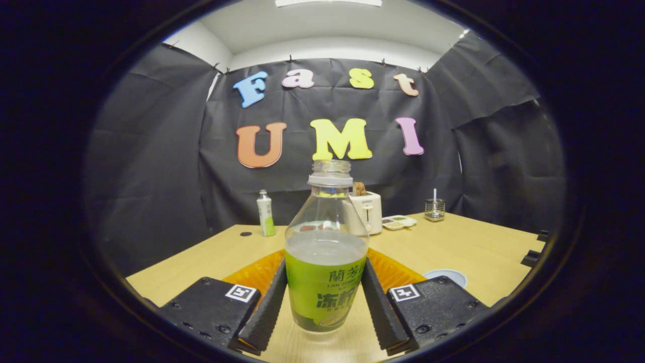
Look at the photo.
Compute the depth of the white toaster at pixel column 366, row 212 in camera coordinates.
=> 54.9 centimeters
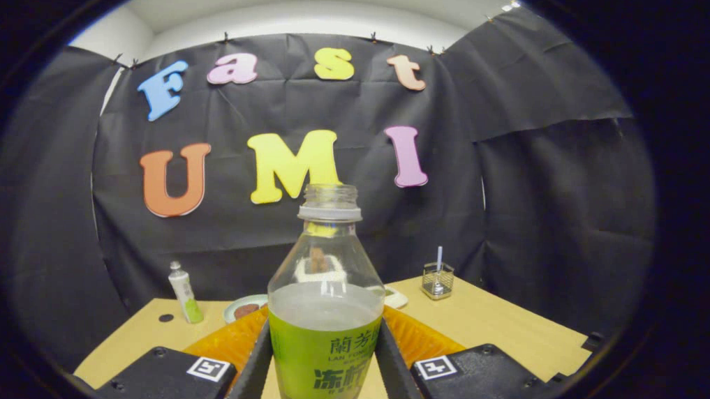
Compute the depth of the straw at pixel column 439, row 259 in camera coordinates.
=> 65.4 centimeters
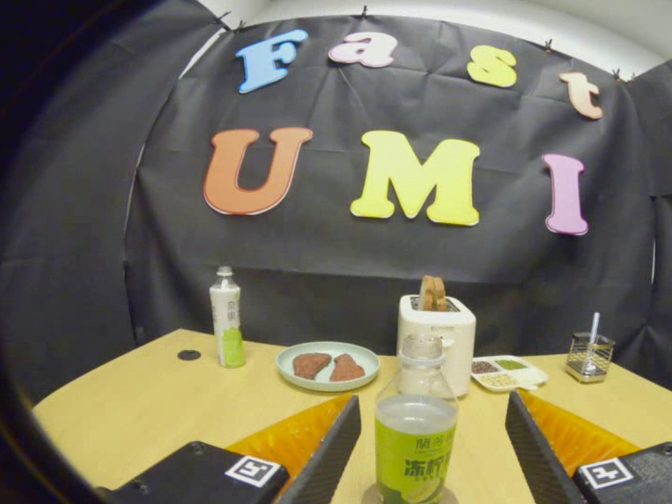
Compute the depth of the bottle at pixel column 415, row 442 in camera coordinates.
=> 14.8 centimeters
